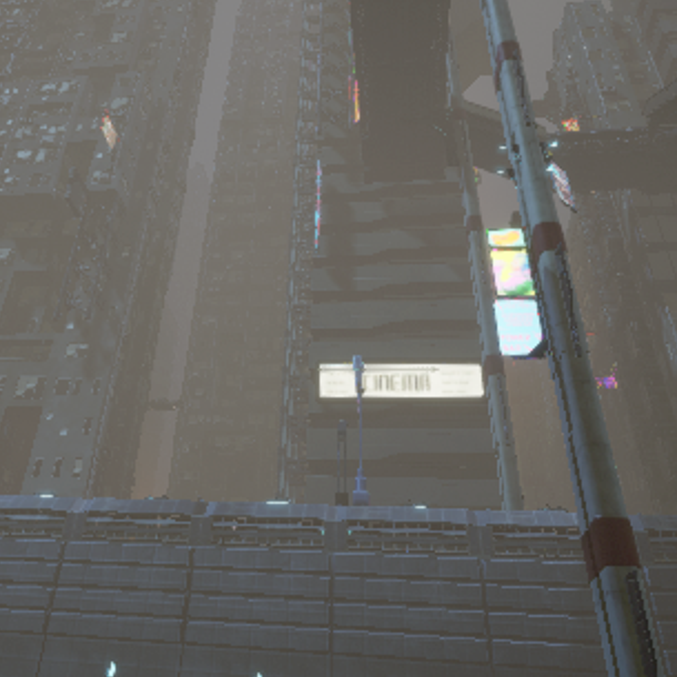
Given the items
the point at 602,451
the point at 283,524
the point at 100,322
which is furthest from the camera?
the point at 100,322

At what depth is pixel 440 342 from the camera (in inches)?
1934

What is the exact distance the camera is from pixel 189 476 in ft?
246

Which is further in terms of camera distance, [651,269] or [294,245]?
[294,245]

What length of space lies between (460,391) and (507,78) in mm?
24126

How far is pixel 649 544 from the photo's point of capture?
3204cm

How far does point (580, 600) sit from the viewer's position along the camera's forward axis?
101ft

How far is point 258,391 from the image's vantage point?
3136 inches

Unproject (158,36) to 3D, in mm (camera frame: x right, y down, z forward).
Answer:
(-19449, -32690, 70845)

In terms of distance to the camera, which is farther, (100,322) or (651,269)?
(100,322)

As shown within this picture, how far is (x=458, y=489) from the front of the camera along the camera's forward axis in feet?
147

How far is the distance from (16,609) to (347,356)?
81.4 ft

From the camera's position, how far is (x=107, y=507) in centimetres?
3426

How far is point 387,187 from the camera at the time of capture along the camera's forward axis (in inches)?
2194

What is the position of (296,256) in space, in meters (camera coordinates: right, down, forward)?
(-3.81, -7.36, 61.08)

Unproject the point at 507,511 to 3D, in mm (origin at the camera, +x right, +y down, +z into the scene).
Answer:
(6960, 6996, 33485)

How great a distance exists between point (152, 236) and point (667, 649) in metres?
50.7

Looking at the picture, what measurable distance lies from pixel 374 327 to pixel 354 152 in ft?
53.4

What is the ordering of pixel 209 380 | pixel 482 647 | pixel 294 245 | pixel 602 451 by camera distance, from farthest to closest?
pixel 209 380 > pixel 294 245 > pixel 482 647 > pixel 602 451

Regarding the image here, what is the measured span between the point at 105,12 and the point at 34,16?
8.09m

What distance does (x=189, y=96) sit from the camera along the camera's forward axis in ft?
244

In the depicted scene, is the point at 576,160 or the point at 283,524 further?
the point at 576,160

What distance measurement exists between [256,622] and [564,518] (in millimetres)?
13505
